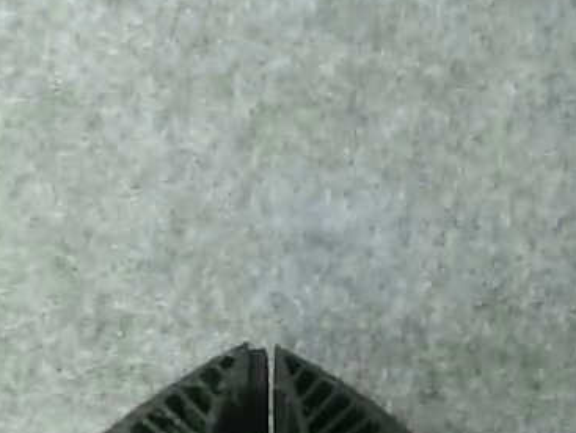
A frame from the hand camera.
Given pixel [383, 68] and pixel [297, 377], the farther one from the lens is pixel [383, 68].
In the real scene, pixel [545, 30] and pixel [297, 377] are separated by 82 mm, point to point.
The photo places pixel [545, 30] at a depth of 140 mm.
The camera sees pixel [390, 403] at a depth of 133 mm.
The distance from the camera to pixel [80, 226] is 143 mm.
